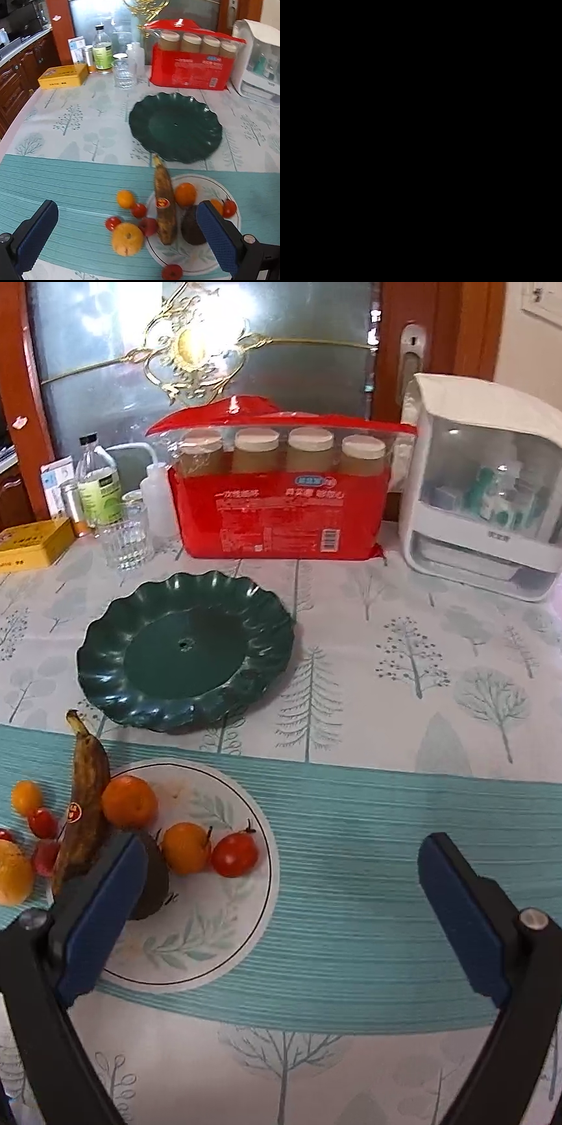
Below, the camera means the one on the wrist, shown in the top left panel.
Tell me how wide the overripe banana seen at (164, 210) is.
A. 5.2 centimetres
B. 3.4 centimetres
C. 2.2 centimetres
B. 3.4 centimetres
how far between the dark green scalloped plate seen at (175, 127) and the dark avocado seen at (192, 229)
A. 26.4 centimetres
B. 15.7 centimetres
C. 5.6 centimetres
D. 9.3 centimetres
A. 26.4 centimetres
